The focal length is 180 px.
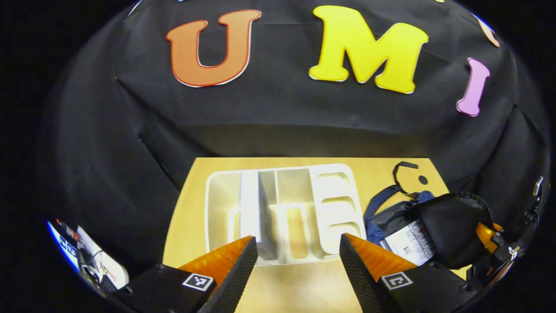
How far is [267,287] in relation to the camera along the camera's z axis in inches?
12.18

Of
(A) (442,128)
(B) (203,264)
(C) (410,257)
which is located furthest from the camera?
(A) (442,128)

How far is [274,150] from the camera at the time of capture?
0.633 metres

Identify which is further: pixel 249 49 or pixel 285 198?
pixel 285 198

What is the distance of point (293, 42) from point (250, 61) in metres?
0.120

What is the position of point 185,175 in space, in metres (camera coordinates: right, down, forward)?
(-0.471, 0.098, 0.775)

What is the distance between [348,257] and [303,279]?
0.344 meters

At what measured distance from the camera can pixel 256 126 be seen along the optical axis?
1.772 ft

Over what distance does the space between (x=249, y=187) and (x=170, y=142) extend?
50.9cm

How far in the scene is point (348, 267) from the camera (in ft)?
0.321

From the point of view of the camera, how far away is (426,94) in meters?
0.370

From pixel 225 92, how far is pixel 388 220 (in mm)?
626

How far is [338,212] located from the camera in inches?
12.81

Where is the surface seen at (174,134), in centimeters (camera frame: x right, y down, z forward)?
(-40.1, -10.1, 57.5)

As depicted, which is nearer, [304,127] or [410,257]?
[410,257]

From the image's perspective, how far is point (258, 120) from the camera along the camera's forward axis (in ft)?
1.711

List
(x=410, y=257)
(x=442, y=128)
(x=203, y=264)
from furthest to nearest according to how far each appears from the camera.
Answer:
(x=442, y=128) > (x=410, y=257) > (x=203, y=264)

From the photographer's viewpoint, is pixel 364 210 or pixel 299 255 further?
pixel 364 210

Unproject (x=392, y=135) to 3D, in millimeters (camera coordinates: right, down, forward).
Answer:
(417, -95, 530)

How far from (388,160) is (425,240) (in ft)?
1.408

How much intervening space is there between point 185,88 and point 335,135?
20.37 inches

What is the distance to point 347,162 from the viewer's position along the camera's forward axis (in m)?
0.636

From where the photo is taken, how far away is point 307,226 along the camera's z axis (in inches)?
17.37
